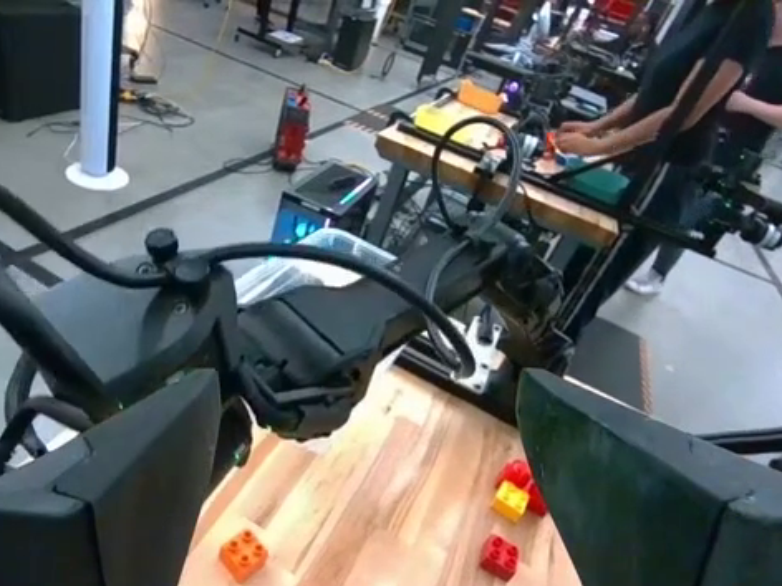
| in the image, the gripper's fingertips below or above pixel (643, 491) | above |
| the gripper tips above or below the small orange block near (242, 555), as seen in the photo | above |
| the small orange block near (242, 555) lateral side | left |
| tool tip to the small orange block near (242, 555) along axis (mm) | 278 |
